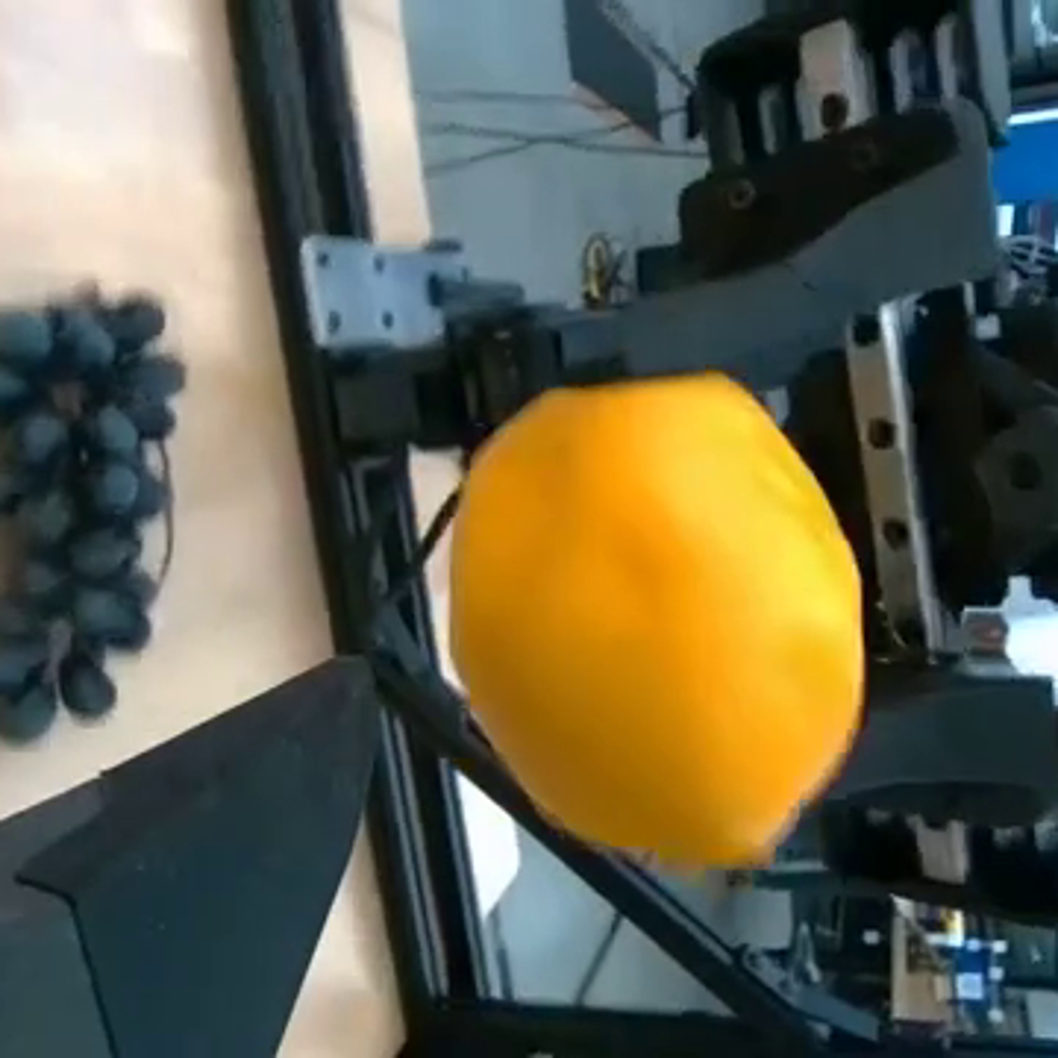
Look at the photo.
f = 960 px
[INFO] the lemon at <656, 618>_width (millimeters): 51
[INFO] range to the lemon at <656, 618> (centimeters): 10.6
